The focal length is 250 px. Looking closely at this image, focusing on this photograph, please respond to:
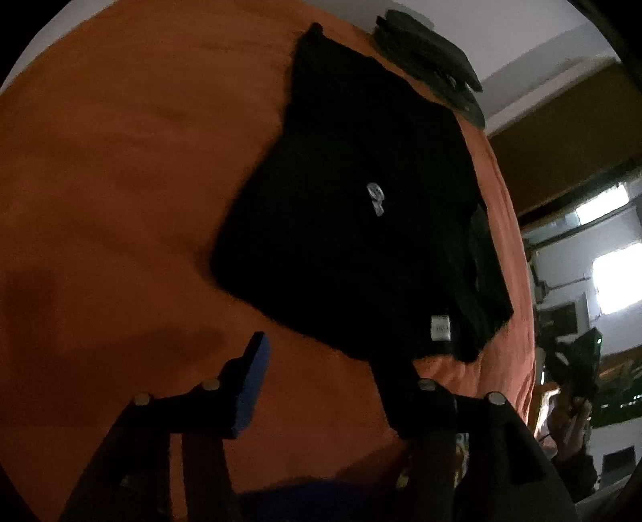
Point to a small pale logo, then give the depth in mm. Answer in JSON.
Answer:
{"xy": [376, 198], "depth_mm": 282}

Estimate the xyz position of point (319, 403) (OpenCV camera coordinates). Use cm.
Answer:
(-0.1, 11.7, 19.4)

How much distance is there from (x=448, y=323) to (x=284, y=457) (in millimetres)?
253

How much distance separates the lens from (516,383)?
38.8 centimetres

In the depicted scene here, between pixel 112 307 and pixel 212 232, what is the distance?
0.10m

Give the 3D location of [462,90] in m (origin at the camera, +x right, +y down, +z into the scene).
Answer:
(0.456, -0.574, 0.537)

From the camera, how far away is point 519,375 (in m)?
0.40

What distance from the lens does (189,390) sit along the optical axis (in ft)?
0.49

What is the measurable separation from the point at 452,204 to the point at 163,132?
17.03 inches

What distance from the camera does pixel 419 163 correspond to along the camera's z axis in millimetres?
357

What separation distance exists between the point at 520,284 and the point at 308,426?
2.055 ft

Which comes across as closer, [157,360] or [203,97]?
[157,360]

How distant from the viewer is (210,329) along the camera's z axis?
171 millimetres

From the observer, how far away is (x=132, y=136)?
0.17 meters

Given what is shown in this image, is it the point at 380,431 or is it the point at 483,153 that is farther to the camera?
the point at 483,153

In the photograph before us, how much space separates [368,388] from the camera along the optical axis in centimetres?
22.0

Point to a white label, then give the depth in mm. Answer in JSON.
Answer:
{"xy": [439, 328], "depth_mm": 281}

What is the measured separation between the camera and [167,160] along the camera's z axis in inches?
7.13
